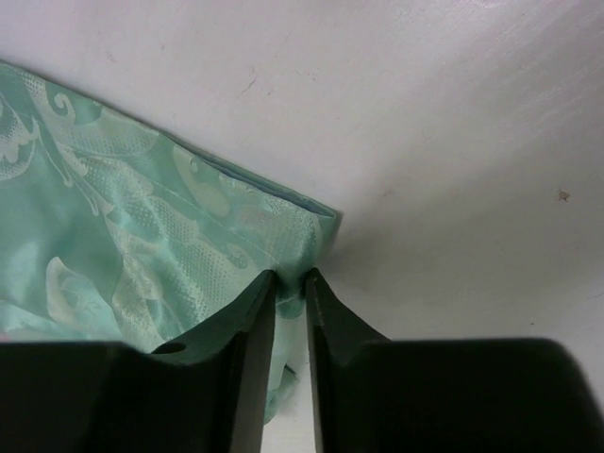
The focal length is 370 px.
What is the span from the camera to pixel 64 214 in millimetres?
215

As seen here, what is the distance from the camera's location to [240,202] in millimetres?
141

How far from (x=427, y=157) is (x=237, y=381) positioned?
0.075 meters

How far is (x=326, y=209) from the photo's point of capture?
129mm

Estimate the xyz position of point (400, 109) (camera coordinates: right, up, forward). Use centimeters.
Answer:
(2.6, 3.2, 9.9)

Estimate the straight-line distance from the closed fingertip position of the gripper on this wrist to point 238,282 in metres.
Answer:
0.028

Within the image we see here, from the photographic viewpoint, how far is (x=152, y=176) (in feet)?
0.539

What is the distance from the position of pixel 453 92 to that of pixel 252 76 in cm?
6.1

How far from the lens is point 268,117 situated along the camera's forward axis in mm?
122

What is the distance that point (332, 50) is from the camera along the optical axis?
10.0cm

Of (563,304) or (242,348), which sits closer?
(242,348)

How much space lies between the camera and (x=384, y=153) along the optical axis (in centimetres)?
10.8

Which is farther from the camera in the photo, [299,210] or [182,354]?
[299,210]

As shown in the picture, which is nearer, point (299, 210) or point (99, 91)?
point (299, 210)

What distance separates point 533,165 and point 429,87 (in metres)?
0.032

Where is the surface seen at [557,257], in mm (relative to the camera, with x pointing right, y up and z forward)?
(67, -7, 98)

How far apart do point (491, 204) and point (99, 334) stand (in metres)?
0.235

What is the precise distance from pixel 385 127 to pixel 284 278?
0.071 metres

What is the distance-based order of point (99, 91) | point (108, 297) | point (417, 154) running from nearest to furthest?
point (417, 154), point (99, 91), point (108, 297)

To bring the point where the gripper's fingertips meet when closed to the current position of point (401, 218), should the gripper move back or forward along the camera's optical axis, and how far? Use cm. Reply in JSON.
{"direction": "back", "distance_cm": 3.3}

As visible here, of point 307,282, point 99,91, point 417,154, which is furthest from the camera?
point 99,91

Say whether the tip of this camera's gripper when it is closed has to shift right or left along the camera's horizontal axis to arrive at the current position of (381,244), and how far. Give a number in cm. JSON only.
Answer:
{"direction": "right", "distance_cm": 3.1}

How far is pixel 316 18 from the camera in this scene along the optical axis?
3.86 inches

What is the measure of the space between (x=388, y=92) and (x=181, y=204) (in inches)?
4.02

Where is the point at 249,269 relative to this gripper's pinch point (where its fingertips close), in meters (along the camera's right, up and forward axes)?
(-0.017, 0.002, 0.007)

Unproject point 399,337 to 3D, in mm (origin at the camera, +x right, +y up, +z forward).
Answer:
(37, -42, 145)

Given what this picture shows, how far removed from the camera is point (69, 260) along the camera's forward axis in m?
0.216
